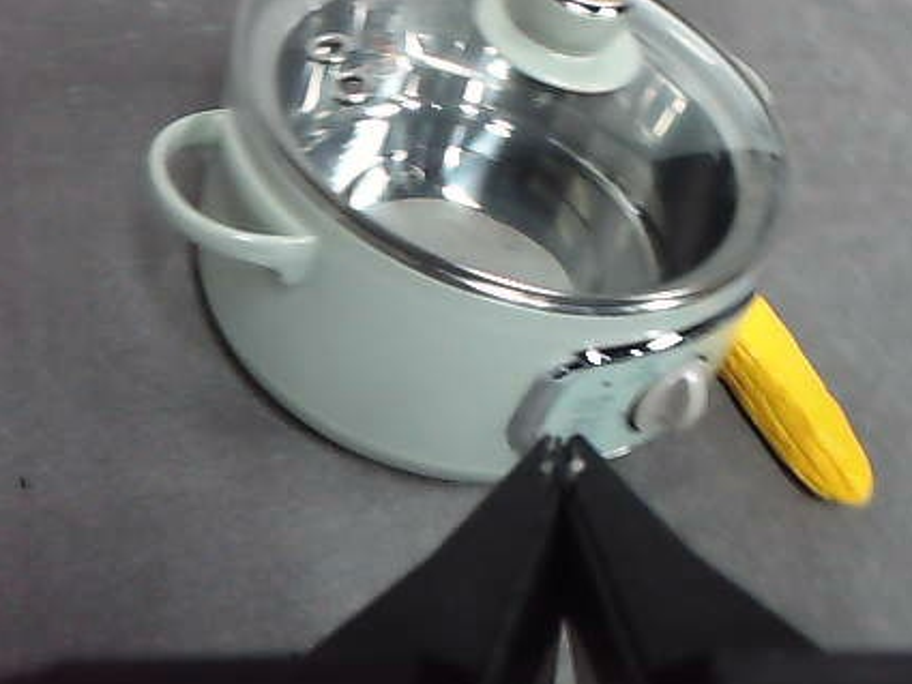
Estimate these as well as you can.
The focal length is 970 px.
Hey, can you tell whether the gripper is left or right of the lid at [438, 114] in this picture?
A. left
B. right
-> B.
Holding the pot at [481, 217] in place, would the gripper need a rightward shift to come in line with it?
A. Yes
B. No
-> B.
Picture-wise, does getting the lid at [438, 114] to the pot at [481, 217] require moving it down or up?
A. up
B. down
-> B.
